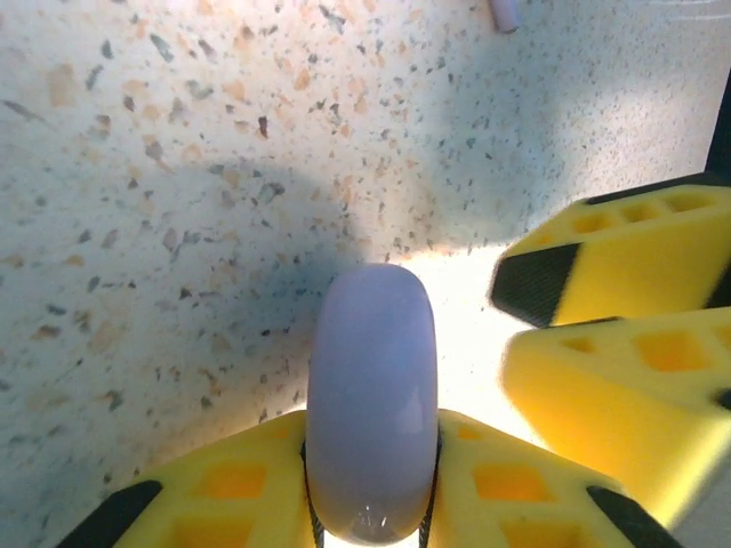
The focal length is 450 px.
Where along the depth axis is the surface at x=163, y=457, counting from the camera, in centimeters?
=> Approximately 8 cm.
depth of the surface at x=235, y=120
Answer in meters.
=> Approximately 0.08 m.
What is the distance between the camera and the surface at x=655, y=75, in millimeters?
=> Approximately 255 mm.
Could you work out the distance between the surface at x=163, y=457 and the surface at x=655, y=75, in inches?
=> Approximately 12 in.
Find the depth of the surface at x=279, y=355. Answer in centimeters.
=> Approximately 10 cm.
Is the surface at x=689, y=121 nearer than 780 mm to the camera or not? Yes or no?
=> Yes.
